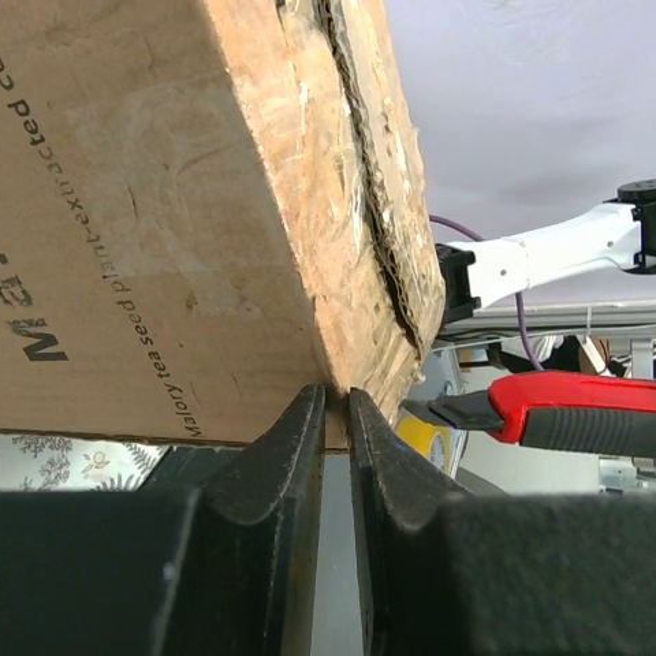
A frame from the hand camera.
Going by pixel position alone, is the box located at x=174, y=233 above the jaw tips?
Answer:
Yes
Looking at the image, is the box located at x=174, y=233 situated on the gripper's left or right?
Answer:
Left
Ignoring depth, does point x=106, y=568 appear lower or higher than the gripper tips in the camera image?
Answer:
Lower
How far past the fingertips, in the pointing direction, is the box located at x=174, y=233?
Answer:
2.2 cm
